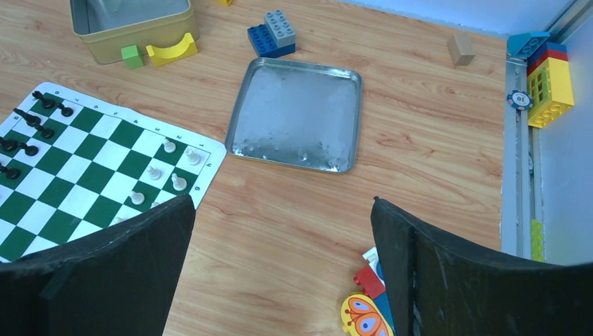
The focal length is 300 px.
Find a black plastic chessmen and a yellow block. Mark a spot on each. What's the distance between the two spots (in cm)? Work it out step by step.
Black plastic chessmen: pixel (48, 103), depth ≈ 45.5 cm
Yellow block: pixel (163, 55), depth ≈ 49.4 cm
Difference in the image plane ≈ 18.3 cm
Depth difference = 49.4 − 45.5 = 3.9 cm
Distance = √(difference in the image plane² + depth difference²) = √(18.3² + 3.9²) = 18.7 cm
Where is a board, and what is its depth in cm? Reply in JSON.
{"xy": [64, 199], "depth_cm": 39.6}
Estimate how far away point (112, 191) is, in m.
0.40
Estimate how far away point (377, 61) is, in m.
0.51
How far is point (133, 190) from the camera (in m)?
0.40
